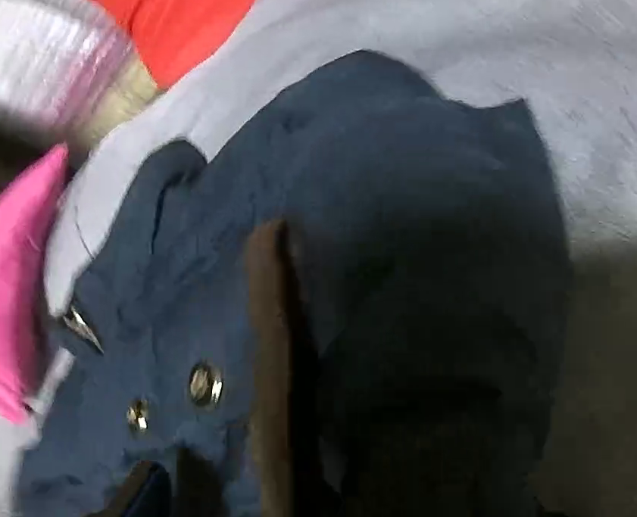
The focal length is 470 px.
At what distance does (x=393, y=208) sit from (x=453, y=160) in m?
0.019

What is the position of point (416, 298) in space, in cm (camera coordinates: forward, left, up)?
(9.4, -2.0, -0.8)

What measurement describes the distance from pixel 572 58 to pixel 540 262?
0.089 metres

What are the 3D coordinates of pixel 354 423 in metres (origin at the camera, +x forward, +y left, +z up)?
(0.090, -0.007, -0.033)

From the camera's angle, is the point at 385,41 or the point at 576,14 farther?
the point at 385,41

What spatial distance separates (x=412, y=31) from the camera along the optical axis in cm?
20.8

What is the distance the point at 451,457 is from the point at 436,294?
3.3 centimetres

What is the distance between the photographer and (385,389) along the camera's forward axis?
8.9 cm

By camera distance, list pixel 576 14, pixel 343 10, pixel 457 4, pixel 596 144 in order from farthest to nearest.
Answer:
1. pixel 343 10
2. pixel 457 4
3. pixel 576 14
4. pixel 596 144

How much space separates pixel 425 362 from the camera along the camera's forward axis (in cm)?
8.7

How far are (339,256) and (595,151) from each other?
3.21 inches

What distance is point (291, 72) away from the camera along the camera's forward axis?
0.989 feet

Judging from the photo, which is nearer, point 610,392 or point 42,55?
point 610,392

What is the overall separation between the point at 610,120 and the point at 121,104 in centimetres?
98.3

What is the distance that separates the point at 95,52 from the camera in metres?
0.795

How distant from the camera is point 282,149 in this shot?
6.81 inches

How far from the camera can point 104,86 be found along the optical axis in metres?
0.861

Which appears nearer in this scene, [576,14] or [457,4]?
[576,14]

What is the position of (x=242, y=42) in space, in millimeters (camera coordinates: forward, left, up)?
(443, 76, 226)

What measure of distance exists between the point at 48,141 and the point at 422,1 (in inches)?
39.13

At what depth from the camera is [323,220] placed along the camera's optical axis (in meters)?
0.120

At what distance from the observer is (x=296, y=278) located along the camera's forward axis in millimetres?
114

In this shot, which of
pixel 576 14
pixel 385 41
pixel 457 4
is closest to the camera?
pixel 576 14
